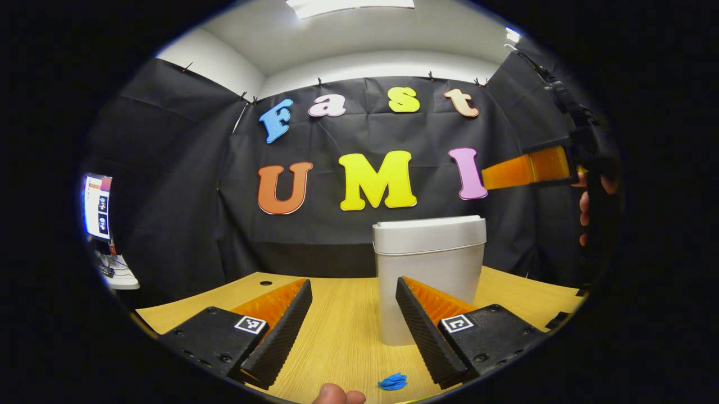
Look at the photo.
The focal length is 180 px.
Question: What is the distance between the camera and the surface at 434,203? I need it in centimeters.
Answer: 73.5 centimeters

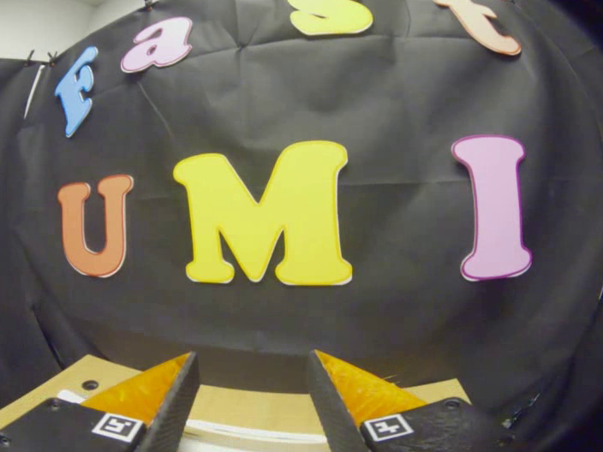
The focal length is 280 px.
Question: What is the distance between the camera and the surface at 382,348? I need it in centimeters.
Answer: 50.1 centimeters

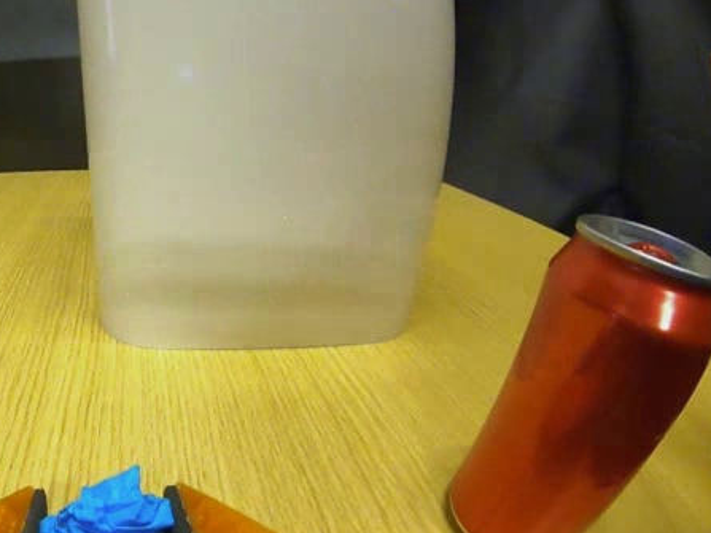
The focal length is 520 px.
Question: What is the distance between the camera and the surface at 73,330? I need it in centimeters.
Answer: 23.4 centimeters

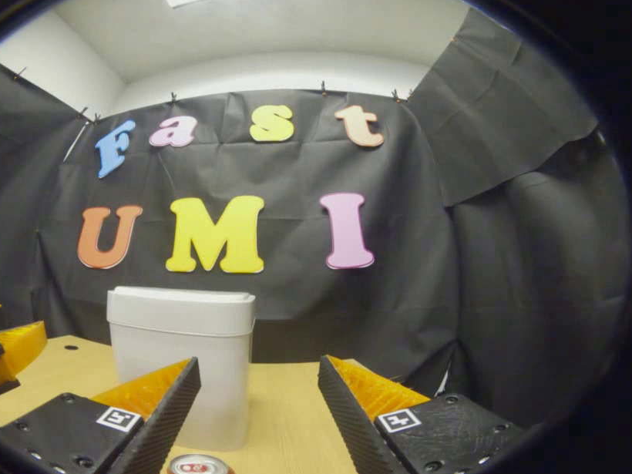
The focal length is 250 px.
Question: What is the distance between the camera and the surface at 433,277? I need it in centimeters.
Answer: 82.0 centimeters

